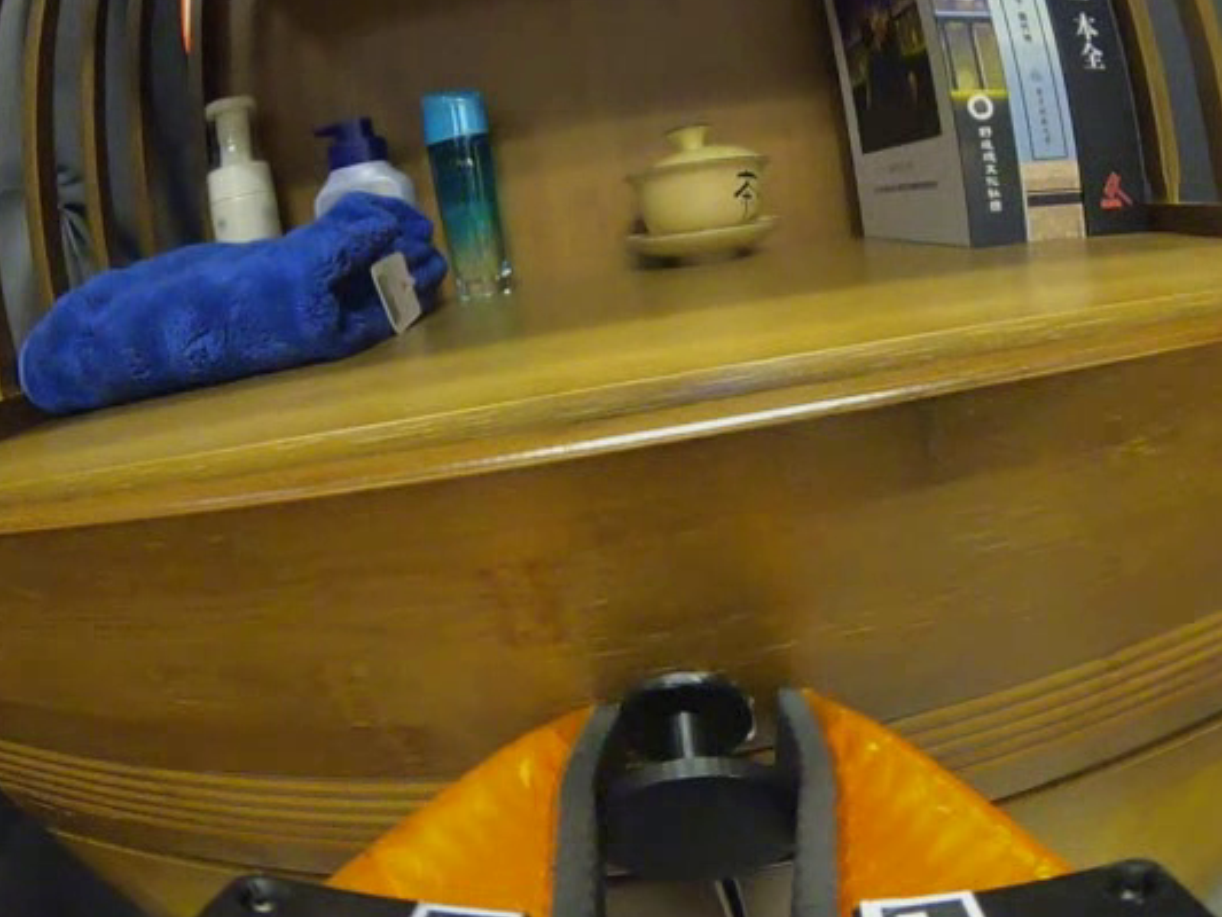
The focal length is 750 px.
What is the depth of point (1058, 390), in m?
0.15
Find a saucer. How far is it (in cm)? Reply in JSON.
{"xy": [695, 244], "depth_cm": 41.9}
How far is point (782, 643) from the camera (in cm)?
15.2
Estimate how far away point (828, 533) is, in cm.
14.7
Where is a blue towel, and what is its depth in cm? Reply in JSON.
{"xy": [216, 312], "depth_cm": 24.4}
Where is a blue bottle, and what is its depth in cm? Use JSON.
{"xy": [461, 159], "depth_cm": 43.5}
